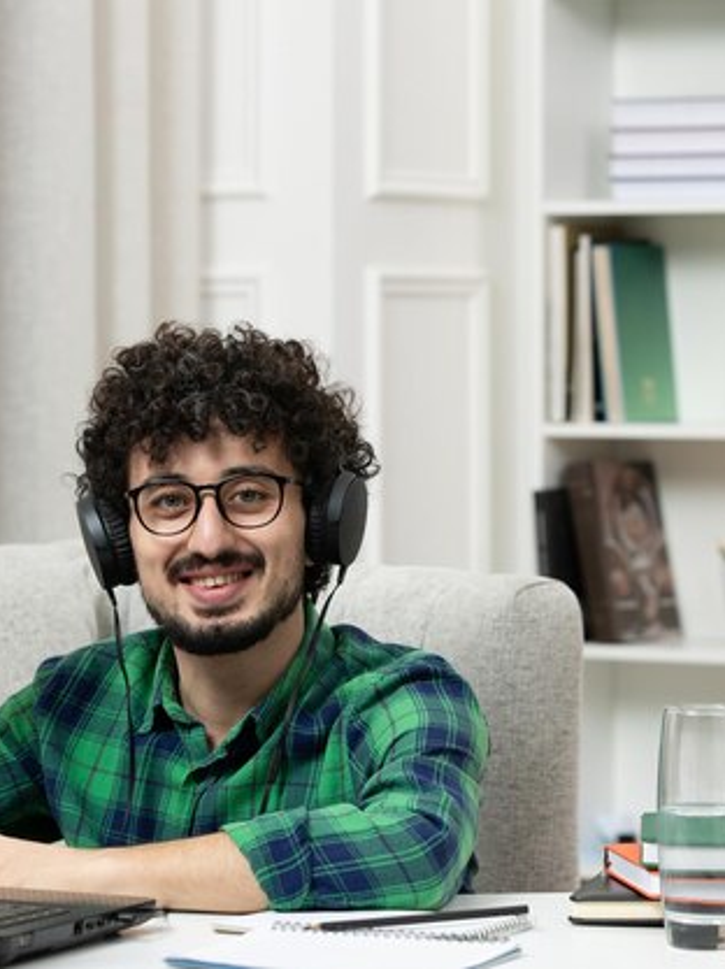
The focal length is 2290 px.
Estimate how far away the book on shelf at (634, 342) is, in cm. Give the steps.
Edges: (626, 241), (641, 422)
Real span ≈ 30.2 cm
Apparent span = √((641 - 626)² + (422 - 241)²) = 182 px
Depth = focal length · real span / apparent span = 2290 · 30.2 / 182 = 380.0 cm
